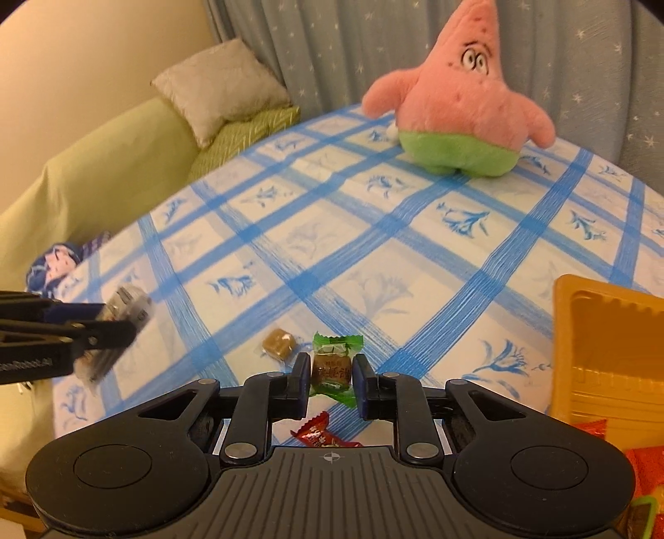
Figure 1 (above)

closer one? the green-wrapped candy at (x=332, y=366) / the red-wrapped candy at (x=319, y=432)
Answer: green-wrapped candy
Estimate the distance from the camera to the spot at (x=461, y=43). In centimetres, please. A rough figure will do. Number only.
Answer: 26
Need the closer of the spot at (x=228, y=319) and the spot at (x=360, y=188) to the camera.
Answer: spot at (x=228, y=319)
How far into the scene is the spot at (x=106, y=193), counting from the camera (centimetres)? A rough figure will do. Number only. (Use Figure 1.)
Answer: 94
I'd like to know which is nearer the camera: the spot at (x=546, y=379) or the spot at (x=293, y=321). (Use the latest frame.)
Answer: spot at (x=546, y=379)
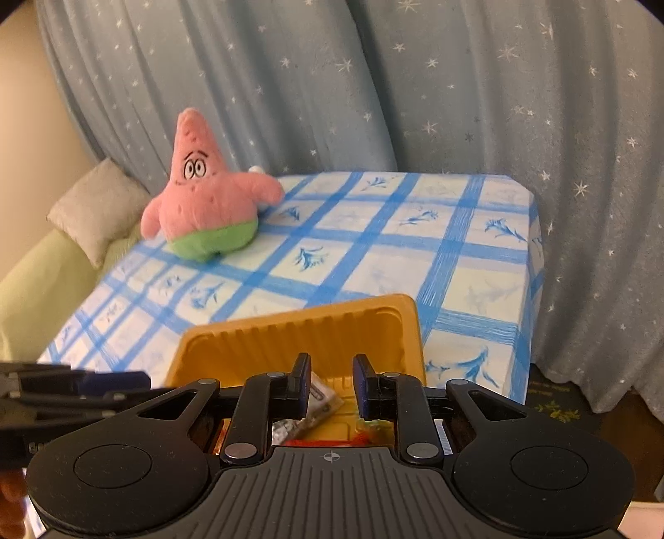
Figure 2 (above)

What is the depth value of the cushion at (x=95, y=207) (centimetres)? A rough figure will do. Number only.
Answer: 105
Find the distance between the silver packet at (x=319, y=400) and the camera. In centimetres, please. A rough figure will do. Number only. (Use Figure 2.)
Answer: 24
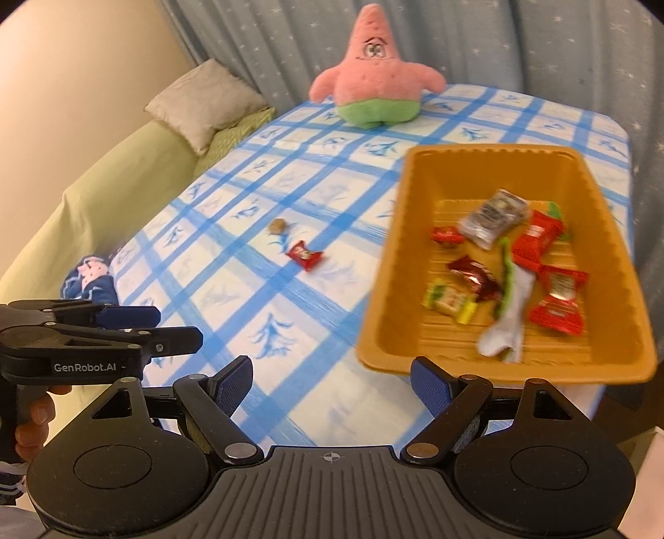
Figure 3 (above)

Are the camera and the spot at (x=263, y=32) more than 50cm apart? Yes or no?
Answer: yes
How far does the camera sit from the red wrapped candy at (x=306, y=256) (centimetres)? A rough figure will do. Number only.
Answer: 36
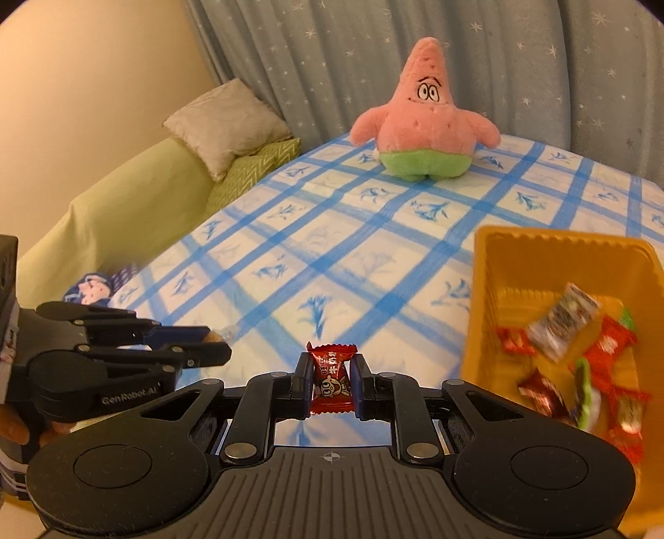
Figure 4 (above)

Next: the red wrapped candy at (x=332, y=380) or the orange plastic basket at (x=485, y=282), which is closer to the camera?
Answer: red wrapped candy
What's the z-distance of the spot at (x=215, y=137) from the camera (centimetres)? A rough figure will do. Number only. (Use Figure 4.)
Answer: 113
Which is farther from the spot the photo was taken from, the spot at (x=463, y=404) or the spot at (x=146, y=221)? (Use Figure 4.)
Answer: spot at (x=146, y=221)
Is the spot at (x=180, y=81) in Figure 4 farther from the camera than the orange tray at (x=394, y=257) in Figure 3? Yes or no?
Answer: yes
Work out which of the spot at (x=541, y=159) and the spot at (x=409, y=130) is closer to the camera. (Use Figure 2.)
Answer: spot at (x=541, y=159)
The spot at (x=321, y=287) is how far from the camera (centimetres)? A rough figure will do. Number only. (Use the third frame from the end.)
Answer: 37
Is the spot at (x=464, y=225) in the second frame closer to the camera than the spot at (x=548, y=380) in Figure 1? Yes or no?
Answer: no
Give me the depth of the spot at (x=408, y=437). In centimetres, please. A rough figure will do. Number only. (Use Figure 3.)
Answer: 21
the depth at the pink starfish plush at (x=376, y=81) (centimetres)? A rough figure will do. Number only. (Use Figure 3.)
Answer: 44
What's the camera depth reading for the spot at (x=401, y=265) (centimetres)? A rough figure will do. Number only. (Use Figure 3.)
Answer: 25
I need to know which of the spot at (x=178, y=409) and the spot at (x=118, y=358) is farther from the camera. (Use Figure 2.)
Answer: spot at (x=118, y=358)
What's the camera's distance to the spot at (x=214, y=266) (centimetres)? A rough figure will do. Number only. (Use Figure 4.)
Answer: 49
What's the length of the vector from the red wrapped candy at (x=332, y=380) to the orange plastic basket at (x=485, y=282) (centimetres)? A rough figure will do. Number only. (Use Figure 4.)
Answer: 18
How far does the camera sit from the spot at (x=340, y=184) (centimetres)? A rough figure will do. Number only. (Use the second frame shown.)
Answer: 58
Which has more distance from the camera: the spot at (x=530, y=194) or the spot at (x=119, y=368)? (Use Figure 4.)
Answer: spot at (x=530, y=194)
